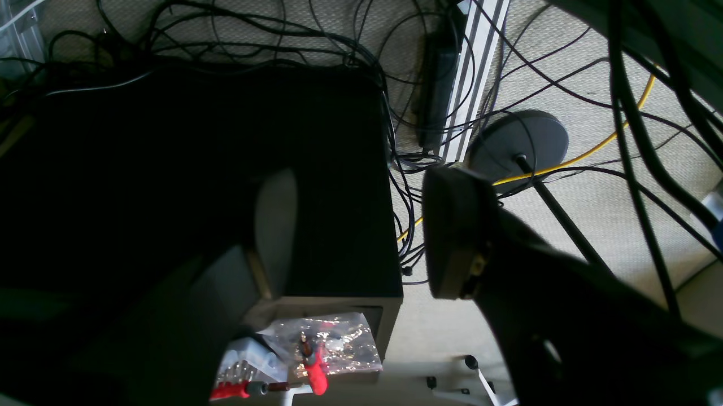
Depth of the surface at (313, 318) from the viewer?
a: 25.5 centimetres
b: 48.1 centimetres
a: 25.5 centimetres

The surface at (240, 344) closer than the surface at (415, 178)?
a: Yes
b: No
a: Yes

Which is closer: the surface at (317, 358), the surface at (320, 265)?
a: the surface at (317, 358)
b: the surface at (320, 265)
b: the surface at (320, 265)

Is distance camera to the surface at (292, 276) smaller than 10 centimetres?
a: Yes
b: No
b: No

